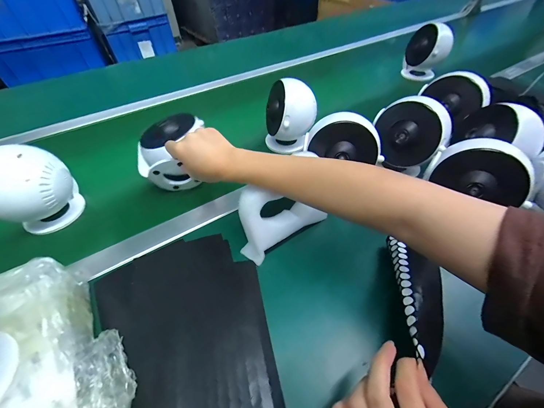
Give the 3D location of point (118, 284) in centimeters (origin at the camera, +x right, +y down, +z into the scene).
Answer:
(-19.5, 10.2, 31.4)

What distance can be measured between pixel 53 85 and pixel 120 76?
21.8 cm

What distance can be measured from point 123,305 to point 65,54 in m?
1.763

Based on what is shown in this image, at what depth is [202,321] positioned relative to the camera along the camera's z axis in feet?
0.936

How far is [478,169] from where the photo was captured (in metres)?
0.300

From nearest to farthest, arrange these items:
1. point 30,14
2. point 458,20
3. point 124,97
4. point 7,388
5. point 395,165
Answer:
point 7,388 → point 395,165 → point 124,97 → point 458,20 → point 30,14

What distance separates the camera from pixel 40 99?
87.3cm

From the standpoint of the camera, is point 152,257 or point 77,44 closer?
point 152,257

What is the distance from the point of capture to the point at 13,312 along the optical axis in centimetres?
24.4

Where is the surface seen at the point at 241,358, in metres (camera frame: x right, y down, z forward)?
(-0.032, 0.159, 0.255)

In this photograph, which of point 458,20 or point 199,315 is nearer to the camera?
point 199,315

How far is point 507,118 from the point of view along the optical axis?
1.107 feet

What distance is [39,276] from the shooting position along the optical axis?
25.0cm

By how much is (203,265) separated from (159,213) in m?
0.254

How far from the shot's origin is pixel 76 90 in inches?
35.89

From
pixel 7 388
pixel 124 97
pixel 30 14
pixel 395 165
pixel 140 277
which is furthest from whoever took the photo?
pixel 30 14

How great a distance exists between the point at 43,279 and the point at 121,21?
5.977 ft

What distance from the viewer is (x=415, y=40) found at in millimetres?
667

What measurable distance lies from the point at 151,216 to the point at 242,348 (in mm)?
370

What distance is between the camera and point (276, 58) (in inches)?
40.99

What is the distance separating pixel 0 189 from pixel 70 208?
0.345 ft

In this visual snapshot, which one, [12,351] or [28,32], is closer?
[12,351]

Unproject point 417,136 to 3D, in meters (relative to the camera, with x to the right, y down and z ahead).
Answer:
(0.210, -0.098, 0.358)
